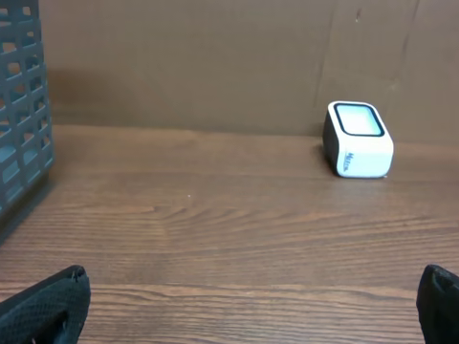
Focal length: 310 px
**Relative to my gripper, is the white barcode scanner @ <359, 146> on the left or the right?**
right

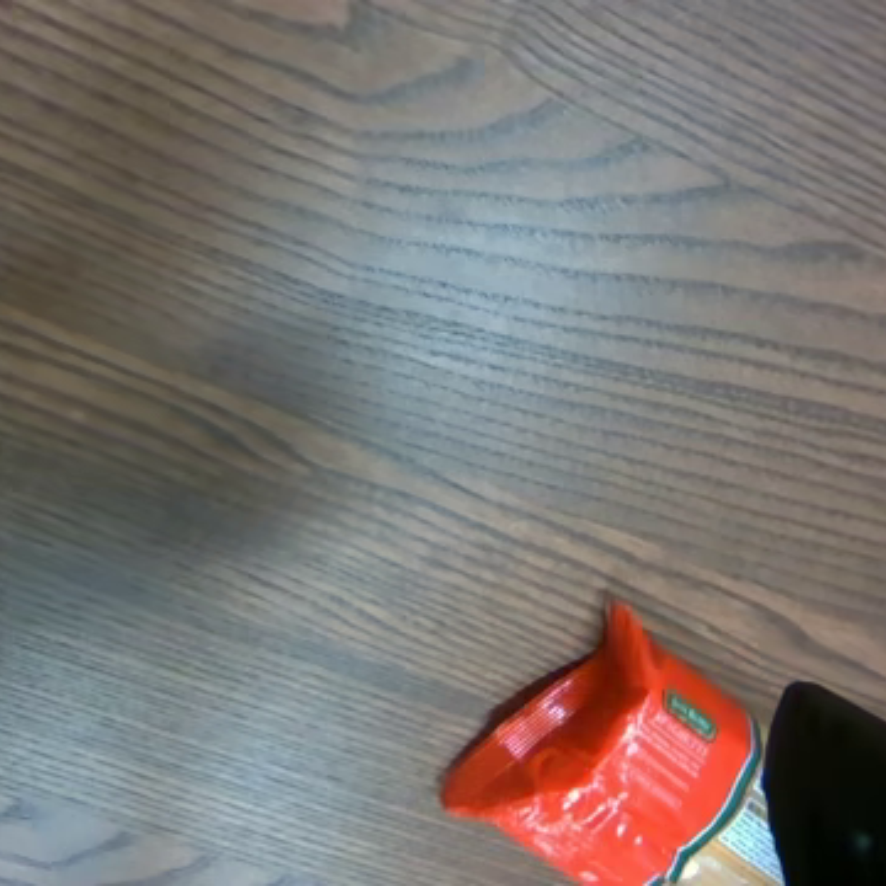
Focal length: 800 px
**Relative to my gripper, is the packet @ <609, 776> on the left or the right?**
right

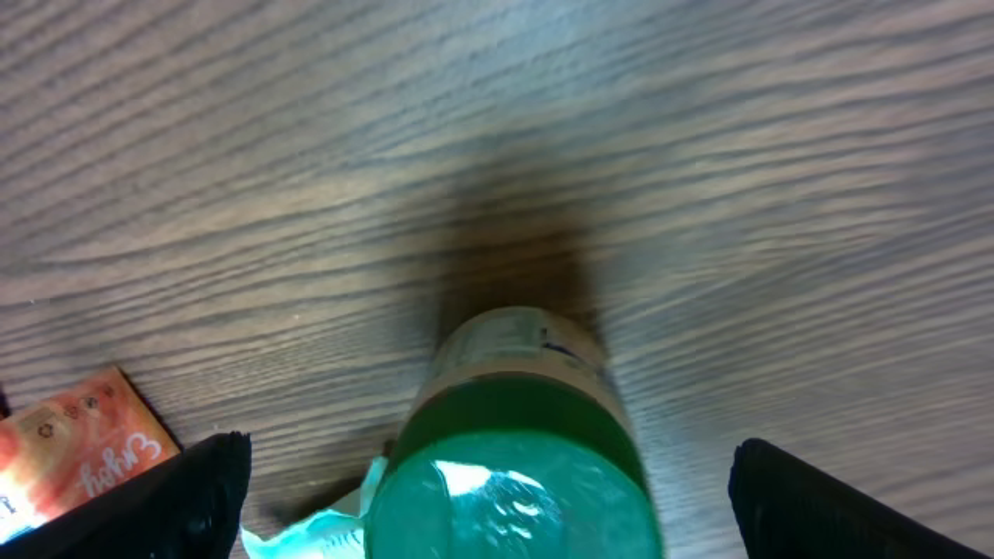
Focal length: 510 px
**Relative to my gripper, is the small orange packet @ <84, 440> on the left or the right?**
left

